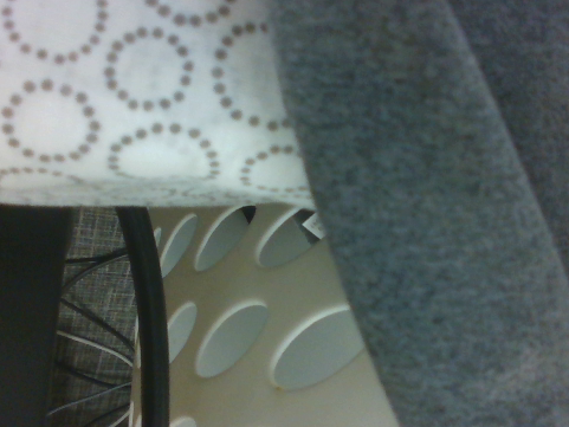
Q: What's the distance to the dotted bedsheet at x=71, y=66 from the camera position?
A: around 109 mm
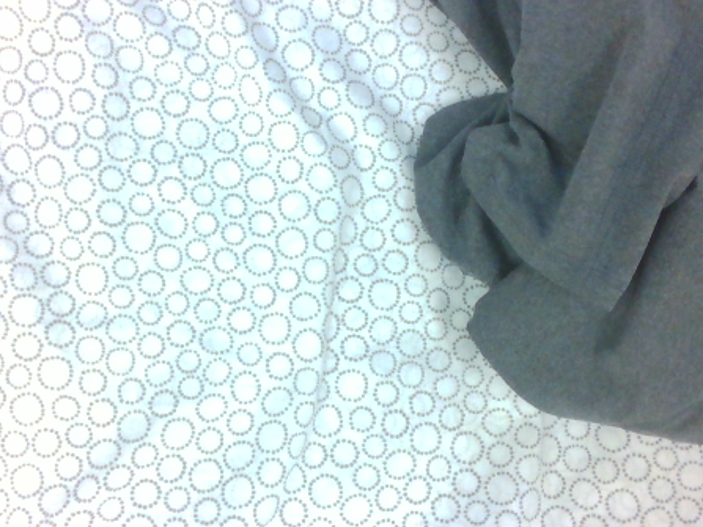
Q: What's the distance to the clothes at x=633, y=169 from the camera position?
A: around 459 mm
